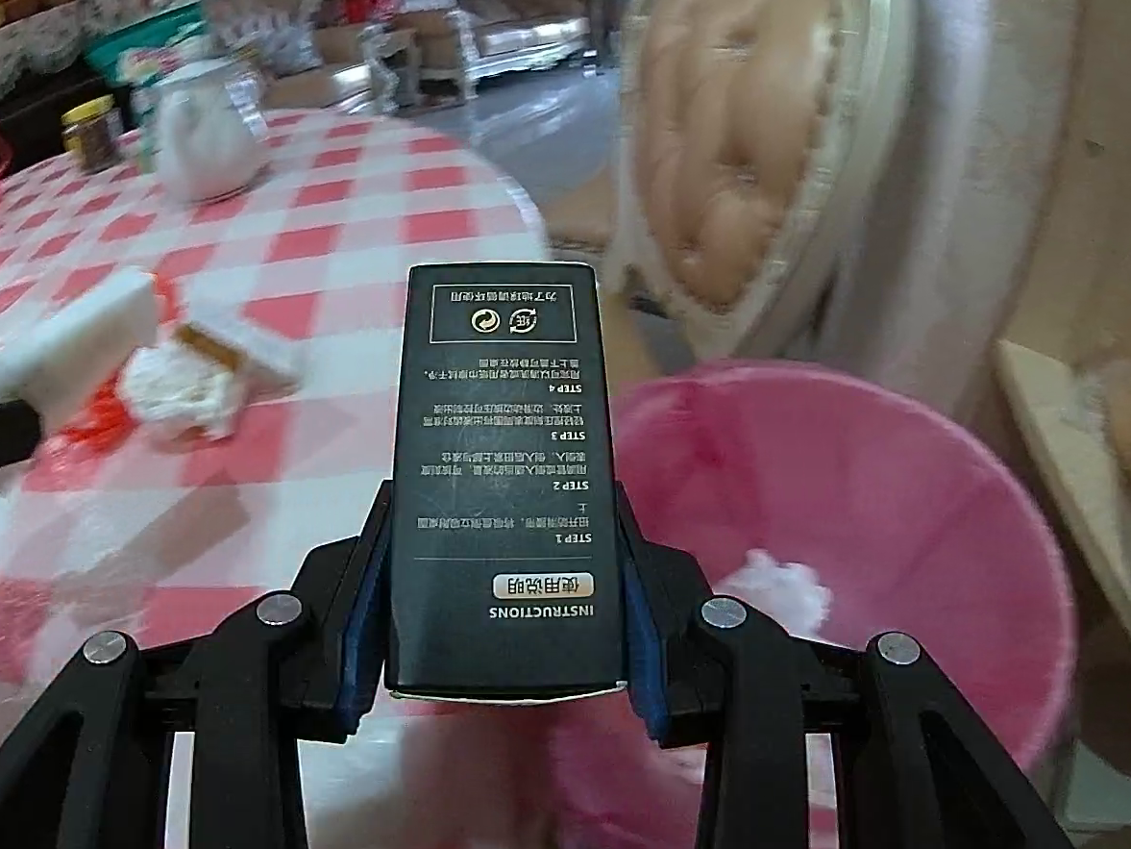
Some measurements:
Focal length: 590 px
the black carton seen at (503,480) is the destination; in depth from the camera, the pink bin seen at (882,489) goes closer
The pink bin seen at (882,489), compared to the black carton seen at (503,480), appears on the right side in the image.
